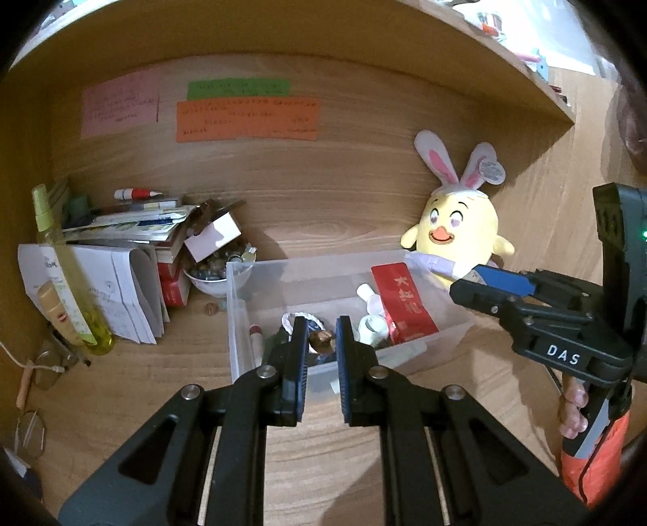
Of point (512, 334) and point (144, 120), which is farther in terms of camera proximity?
point (144, 120)

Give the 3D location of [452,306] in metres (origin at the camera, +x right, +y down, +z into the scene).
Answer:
(0.158, 0.055, 0.272)

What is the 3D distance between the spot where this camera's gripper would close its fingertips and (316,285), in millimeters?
207

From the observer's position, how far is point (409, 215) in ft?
1.484

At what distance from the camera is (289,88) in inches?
11.11

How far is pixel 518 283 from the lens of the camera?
15.4cm

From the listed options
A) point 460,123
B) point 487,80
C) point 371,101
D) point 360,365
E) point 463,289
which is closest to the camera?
point 360,365

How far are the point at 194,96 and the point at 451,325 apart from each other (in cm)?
45.3

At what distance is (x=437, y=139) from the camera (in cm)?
35.2

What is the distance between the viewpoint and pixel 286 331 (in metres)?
0.269

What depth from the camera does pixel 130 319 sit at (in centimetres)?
21.8

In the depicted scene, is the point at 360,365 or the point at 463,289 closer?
the point at 360,365

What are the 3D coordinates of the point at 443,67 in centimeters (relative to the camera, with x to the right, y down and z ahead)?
(16.3, -26.4, 23.0)

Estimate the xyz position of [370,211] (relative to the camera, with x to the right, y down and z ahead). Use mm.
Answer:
(83, -89, 425)

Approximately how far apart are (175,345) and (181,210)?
6.47 inches

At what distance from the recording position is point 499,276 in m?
0.168

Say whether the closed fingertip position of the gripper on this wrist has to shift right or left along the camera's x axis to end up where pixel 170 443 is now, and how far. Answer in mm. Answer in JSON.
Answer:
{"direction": "left", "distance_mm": 40}

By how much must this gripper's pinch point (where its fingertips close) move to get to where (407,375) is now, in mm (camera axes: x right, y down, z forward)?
(98, 98, 127)

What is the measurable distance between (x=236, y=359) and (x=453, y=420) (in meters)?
0.162

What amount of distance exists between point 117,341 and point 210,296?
0.520 ft

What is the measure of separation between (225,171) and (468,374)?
1.419 ft

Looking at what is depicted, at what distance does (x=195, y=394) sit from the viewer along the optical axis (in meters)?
0.064

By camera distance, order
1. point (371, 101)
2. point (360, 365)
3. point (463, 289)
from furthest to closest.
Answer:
point (371, 101)
point (463, 289)
point (360, 365)

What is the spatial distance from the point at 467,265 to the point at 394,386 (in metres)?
0.324

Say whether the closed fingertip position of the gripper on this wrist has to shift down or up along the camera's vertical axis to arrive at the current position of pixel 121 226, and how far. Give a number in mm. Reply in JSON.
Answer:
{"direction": "up", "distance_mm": 75}

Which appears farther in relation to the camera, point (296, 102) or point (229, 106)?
point (296, 102)

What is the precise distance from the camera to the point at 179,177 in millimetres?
304
